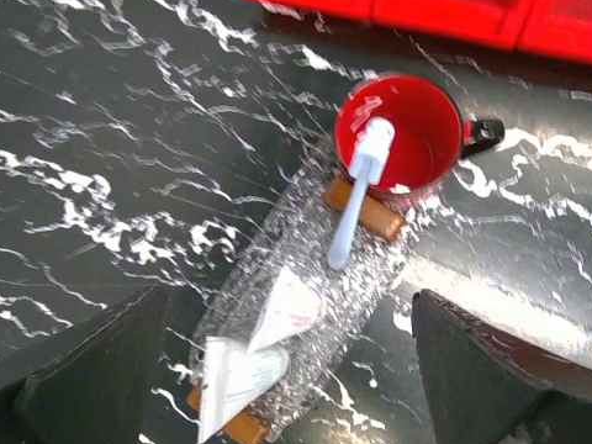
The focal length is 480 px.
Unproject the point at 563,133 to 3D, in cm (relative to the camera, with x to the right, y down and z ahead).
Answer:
(22.6, -7.5, 40.8)

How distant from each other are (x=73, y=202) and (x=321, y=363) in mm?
281

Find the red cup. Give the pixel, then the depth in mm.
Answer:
(422, 147), 408 mm

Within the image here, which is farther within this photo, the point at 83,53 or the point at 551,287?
the point at 83,53

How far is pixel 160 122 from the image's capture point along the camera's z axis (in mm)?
455

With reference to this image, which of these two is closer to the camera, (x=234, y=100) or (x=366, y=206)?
(x=366, y=206)

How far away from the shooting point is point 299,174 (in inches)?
16.89

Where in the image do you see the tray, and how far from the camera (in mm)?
[379,271], 339 mm

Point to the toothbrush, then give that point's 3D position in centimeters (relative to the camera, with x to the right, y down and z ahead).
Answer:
(348,217), at (3.2, -0.2, 29.6)

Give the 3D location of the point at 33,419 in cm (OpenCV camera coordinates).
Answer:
(-4.0, 3.1, 7.2)

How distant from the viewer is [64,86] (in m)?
0.474

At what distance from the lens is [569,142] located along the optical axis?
0.406m

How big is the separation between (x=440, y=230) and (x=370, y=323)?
0.324 ft

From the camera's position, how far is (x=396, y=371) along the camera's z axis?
39.2cm

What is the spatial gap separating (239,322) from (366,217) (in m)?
0.118

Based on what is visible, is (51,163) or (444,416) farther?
(51,163)

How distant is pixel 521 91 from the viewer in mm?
418

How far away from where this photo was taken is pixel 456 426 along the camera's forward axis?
0.355ft

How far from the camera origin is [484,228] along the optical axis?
403 millimetres

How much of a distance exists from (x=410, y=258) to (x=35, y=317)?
344 millimetres
